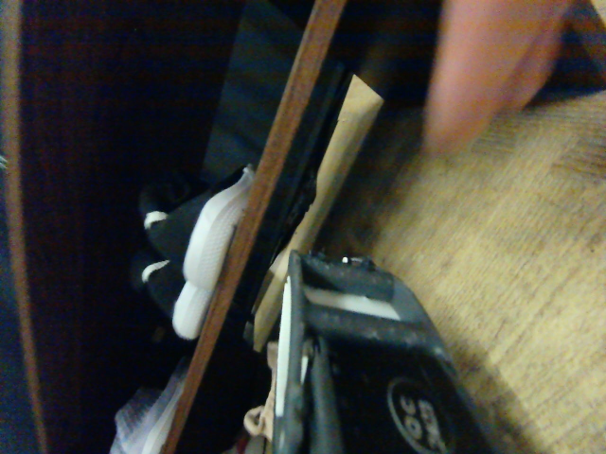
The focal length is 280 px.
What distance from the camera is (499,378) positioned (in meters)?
0.11

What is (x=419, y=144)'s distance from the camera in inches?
9.23

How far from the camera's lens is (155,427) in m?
0.24

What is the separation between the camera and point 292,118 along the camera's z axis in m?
0.11

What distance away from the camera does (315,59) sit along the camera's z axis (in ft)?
0.34

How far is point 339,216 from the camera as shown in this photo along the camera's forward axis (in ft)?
1.18

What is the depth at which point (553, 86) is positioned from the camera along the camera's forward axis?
13.3 cm

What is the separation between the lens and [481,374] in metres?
0.12

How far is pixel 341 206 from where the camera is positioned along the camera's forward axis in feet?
1.20
